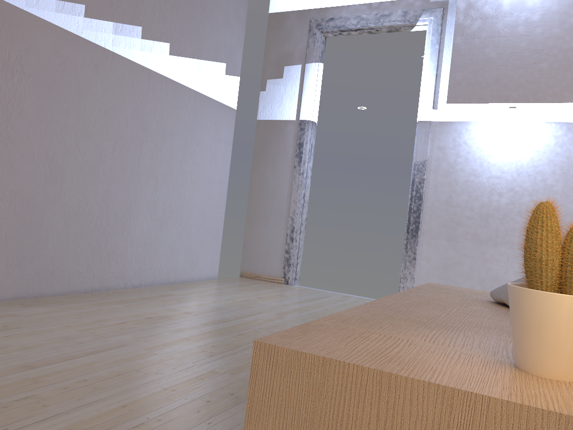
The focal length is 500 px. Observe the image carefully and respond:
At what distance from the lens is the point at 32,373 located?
1.38 m

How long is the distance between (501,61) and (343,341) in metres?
2.83

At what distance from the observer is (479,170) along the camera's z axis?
3333mm

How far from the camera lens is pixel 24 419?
110cm

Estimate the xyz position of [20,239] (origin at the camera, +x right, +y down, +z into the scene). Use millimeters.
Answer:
(-1238, 113, 2310)

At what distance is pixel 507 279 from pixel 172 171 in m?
2.29

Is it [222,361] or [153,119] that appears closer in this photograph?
[222,361]

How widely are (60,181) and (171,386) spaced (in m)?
1.49

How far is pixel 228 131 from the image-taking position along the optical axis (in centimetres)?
375

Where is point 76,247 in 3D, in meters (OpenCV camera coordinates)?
(-1.10, 0.17, 2.60)

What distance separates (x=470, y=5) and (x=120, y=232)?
8.60 feet

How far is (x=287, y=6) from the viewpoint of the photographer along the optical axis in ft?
13.3

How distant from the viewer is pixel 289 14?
4052 millimetres

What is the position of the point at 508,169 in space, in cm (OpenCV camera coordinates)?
(146, -30, 325)

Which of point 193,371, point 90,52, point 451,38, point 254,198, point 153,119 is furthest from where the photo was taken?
point 254,198

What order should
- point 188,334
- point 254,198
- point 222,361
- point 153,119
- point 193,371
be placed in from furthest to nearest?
point 254,198 → point 153,119 → point 188,334 → point 222,361 → point 193,371

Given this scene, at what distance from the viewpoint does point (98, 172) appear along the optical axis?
2.68 meters

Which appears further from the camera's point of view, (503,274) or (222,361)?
(503,274)

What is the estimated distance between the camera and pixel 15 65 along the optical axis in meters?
2.21

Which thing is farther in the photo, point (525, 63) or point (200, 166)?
point (200, 166)

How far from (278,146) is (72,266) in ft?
6.43

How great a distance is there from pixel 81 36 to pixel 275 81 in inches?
72.4

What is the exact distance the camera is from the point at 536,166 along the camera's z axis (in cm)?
318
